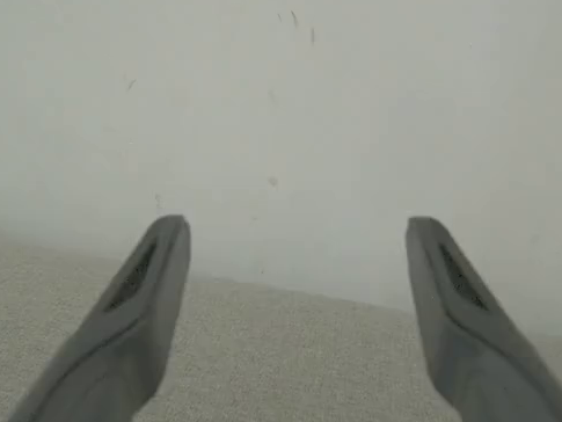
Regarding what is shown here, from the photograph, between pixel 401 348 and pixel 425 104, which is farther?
pixel 425 104

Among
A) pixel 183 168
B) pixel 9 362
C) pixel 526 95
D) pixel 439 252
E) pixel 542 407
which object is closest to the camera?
pixel 542 407

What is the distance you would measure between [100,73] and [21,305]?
0.255 metres

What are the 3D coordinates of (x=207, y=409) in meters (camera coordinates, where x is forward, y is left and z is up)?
(0.341, 0.042, -0.114)

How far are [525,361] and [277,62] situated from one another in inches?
18.81

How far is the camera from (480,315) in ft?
0.274

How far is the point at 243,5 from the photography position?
1.658 ft

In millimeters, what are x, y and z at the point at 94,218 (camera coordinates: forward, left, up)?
(650, 210, -8)

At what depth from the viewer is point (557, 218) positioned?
0.540 m

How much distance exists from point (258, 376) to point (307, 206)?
0.810 feet

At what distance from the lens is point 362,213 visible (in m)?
0.579

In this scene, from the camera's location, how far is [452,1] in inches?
18.34

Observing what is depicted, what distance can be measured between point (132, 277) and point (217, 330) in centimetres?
32.4

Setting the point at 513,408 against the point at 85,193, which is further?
the point at 85,193

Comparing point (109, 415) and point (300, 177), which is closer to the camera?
point (109, 415)

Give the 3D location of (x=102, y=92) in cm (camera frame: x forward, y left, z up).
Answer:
(57.8, 18.2, 12.1)

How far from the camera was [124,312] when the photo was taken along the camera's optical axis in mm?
88

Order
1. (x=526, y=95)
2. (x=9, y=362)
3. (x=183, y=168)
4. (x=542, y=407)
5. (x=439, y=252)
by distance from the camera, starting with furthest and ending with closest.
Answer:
(x=183, y=168), (x=526, y=95), (x=9, y=362), (x=439, y=252), (x=542, y=407)

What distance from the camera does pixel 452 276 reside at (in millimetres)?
94

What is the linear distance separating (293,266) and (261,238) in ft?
0.154

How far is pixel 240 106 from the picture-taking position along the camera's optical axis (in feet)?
1.817

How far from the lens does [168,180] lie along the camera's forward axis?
60.9 cm
